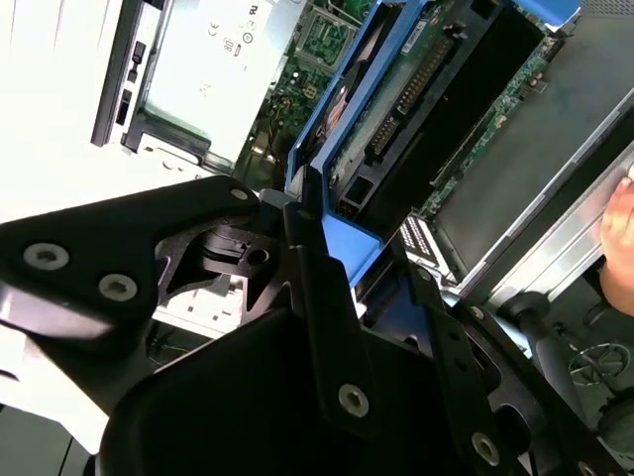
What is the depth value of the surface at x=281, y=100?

42 centimetres

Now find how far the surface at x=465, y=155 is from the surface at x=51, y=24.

41 centimetres

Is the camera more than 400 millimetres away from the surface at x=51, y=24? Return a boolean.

false

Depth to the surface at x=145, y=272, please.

7 centimetres

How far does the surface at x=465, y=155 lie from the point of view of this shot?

46 centimetres

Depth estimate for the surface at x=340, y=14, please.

38 centimetres

